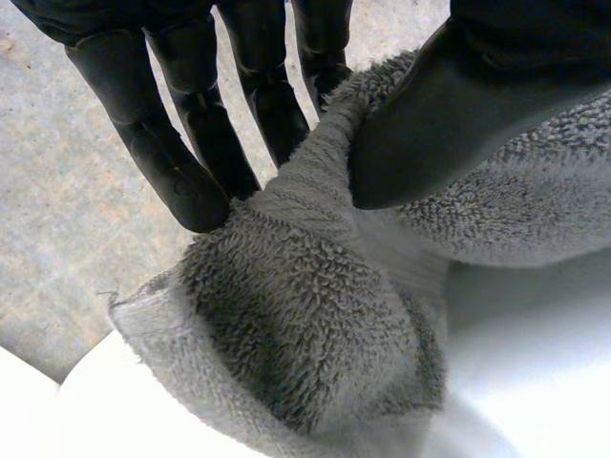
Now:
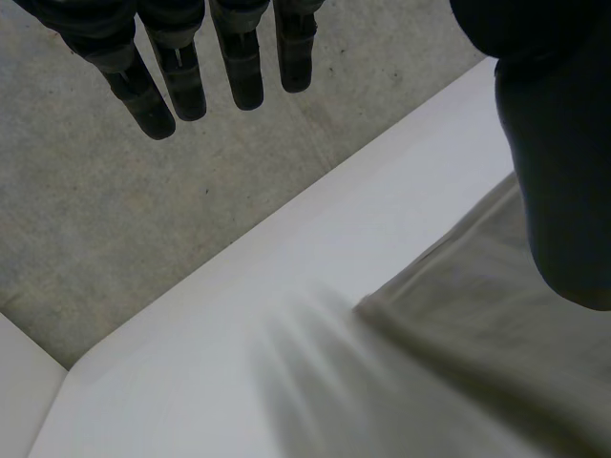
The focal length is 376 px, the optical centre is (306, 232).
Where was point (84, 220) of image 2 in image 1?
[60, 236]
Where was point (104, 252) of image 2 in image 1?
[84, 265]
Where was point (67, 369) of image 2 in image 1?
[59, 383]
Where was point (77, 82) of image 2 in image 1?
[38, 97]
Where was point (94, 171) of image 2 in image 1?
[65, 186]
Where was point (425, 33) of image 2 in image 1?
[381, 25]
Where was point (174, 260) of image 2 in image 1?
[155, 265]
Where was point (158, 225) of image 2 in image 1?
[136, 233]
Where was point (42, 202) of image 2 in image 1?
[15, 222]
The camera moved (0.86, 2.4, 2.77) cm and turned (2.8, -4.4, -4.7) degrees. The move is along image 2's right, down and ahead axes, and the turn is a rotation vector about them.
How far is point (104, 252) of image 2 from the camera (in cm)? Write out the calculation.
Match in image 1: (84, 265)
Lens distortion: small
Without the rotation = (84, 265) rotated by (-2.8, 4.4, 4.7) degrees = (118, 265)
Parallax in x = 118 - 104 = 14 px
Pixels from centre = 118 - 306 = -188 px
Depth = (focal length * move right - pixels from centre * move ahead) / parallax = (376 * 0.86 - (-188) * 2.77) / 14 = (323.36 - (-520.76)) / 14 = 844.12 / 14 = 60.3 cm
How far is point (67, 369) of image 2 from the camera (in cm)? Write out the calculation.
Match in image 1: (59, 383)
Lens distortion: small
Without the rotation = (59, 383) rotated by (-2.8, 4.4, 4.7) degrees = (82, 378)
Parallax in x = 82 - 67 = 15 px
Pixels from centre = 82 - 306 = -224 px
Depth = (focal length * move right - pixels from centre * move ahead) / parallax = (376 * 0.86 - (-224) * 2.77) / 15 = (323.36 - (-620.48)) / 15 = 943.84 / 15 = 62.9 cm
